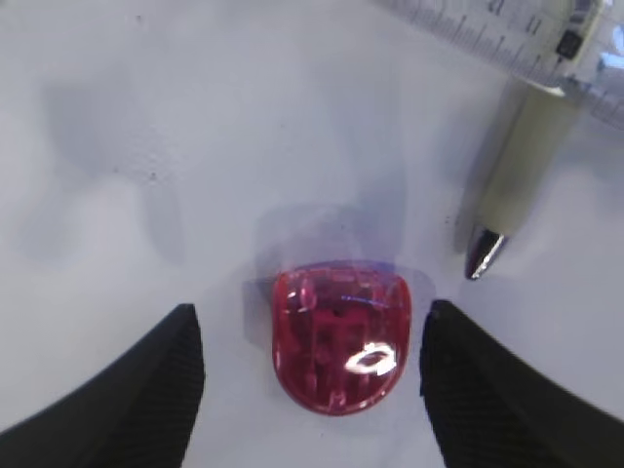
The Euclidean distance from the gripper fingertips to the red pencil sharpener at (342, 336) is 1.2cm.
